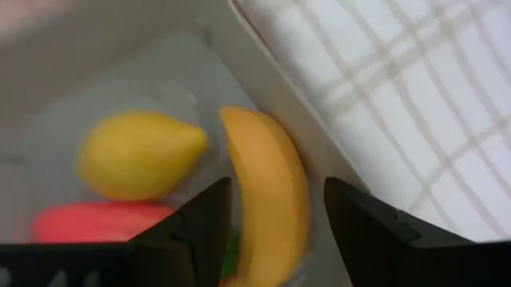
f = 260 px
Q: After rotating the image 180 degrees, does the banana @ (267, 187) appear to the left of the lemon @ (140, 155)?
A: yes
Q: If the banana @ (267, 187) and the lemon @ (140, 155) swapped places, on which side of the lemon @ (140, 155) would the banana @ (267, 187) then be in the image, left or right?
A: left
